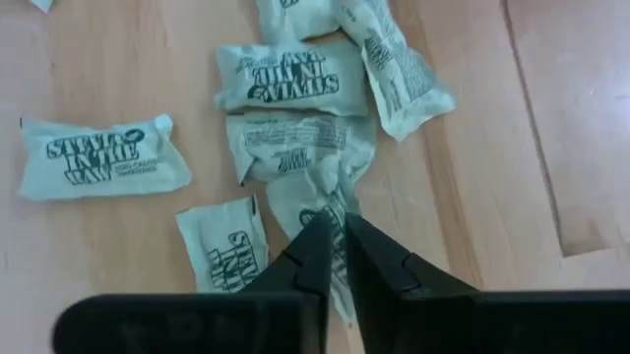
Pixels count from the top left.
* **finger-to-pale green sachet seen at <121, 160> gap (cm):** 8
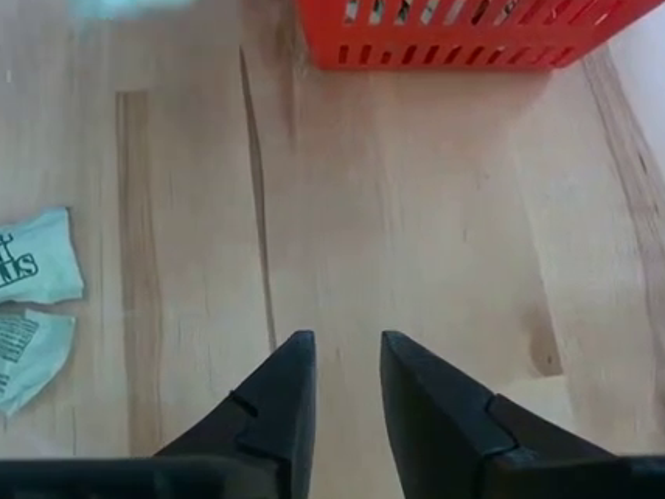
* **finger-to-red basket seen at <367, 31> gap (cm):** 10
